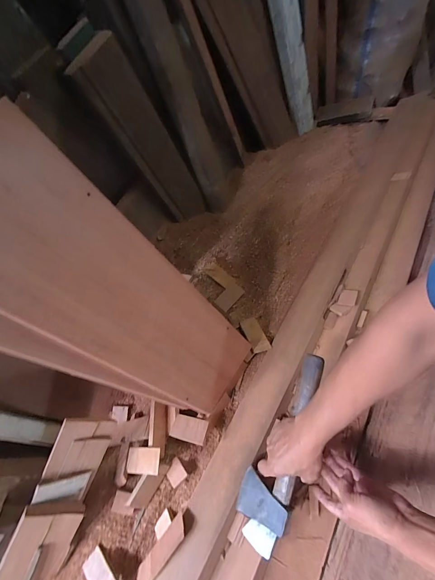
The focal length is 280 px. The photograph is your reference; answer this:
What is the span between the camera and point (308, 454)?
43.7 centimetres

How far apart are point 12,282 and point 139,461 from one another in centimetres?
47.8

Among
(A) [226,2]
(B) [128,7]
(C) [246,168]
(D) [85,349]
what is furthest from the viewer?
(C) [246,168]

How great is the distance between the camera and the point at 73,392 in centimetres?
68.7

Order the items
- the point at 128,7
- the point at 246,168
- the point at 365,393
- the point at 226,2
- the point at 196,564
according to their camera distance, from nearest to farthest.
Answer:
1. the point at 365,393
2. the point at 196,564
3. the point at 128,7
4. the point at 226,2
5. the point at 246,168

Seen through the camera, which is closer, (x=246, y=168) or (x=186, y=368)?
(x=186, y=368)

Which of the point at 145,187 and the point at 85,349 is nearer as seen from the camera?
the point at 85,349

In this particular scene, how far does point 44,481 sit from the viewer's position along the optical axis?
0.539 m

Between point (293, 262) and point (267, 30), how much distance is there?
835 mm

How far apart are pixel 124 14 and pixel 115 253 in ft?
2.132

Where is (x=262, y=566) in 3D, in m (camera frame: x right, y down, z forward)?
(0.082, 0.506, 0.519)

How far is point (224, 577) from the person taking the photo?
0.512 m

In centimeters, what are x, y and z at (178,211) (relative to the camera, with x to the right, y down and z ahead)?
(-13.7, -27.6, 100.2)

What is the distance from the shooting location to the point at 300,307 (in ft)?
2.561

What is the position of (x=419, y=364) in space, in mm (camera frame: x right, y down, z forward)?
(246, 91, 345)

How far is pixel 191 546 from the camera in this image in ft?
1.766

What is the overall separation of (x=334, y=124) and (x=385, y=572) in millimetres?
1576

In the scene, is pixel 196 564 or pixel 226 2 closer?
pixel 196 564

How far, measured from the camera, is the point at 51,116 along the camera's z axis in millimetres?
768

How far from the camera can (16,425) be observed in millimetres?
568

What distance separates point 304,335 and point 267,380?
0.147 meters

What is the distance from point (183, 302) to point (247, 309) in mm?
328

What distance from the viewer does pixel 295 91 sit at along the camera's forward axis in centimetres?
120.1
